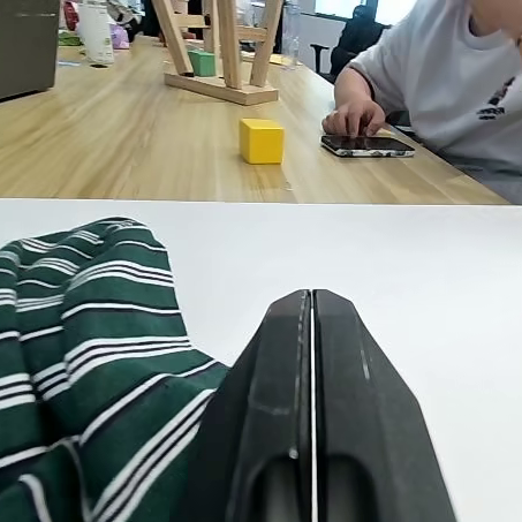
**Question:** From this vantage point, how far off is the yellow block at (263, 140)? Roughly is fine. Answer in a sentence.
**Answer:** The yellow block at (263, 140) sits 403 mm from the camera.

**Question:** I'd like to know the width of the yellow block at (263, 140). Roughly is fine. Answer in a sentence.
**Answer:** Edge to edge, the yellow block at (263, 140) spans 51 mm.

